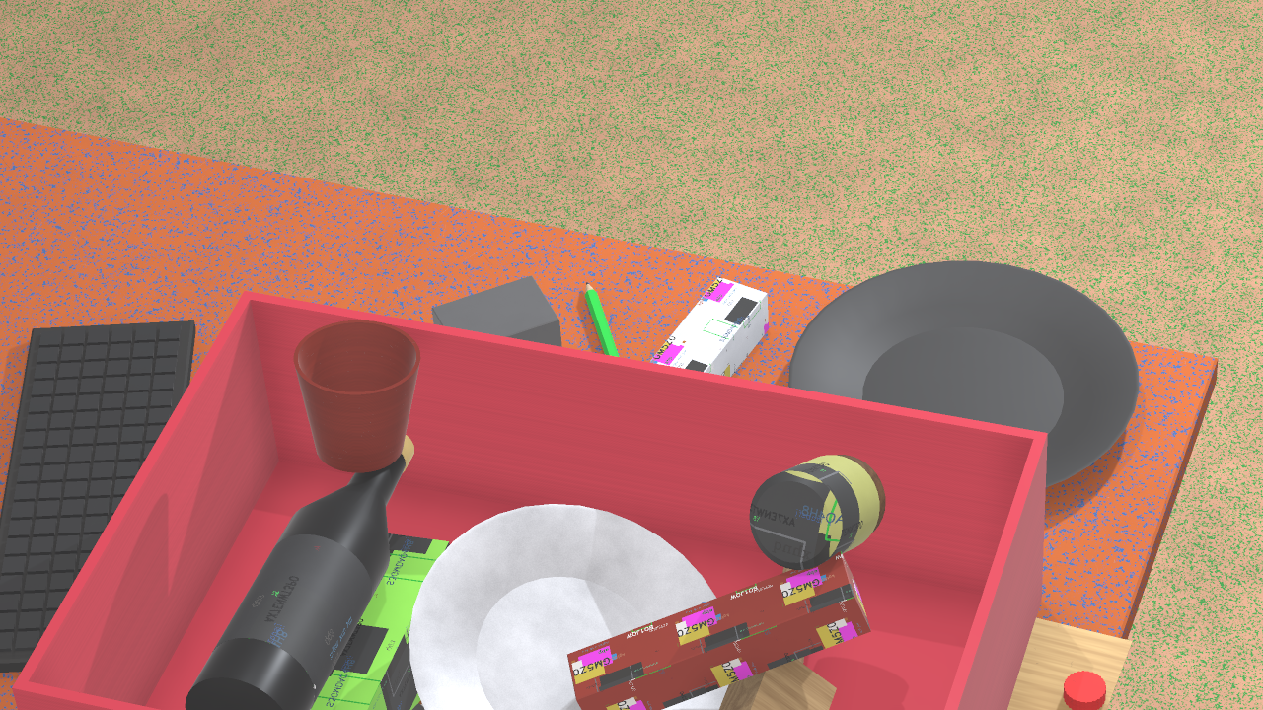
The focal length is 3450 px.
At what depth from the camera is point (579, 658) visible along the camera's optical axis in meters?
2.34

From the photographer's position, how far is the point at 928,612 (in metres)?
2.49

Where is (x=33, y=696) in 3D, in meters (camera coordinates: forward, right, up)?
(2.258, -0.391, -0.224)

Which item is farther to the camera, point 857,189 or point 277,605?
point 857,189

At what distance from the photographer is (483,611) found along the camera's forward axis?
2.38 metres

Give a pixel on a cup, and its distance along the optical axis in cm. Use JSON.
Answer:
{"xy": [357, 391], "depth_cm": 248.8}

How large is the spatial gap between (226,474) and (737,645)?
1.477 ft

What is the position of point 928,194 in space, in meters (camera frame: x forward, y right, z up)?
(3.750, 0.322, 0.174)

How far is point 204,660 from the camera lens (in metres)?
2.49

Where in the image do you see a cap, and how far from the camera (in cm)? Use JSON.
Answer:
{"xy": [1084, 691], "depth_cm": 241.2}

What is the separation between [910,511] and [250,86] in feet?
5.51

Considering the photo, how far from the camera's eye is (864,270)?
144.31 inches

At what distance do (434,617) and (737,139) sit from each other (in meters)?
1.56

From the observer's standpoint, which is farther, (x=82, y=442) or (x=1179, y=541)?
(x=1179, y=541)

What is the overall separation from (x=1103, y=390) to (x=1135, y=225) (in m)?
1.09

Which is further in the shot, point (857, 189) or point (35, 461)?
point (857, 189)

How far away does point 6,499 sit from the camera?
2.61 meters

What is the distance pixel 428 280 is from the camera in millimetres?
2785

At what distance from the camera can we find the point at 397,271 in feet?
9.17
